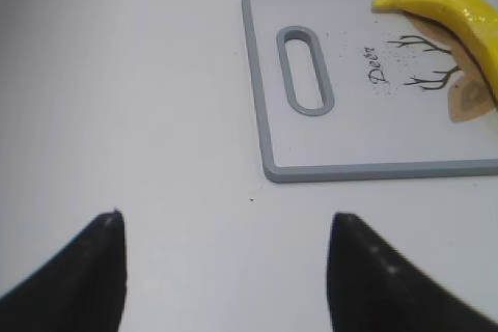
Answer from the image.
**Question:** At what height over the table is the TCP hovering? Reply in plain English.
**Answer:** The tips are 22.2 centimetres up.

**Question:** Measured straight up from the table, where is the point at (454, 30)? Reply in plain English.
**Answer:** It's 1.5 centimetres up.

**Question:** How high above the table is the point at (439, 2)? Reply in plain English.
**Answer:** It's 3.2 centimetres up.

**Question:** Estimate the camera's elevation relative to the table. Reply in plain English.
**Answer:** It's 33.6 centimetres up.

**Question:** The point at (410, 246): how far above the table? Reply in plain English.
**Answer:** It's 0.0 centimetres up.

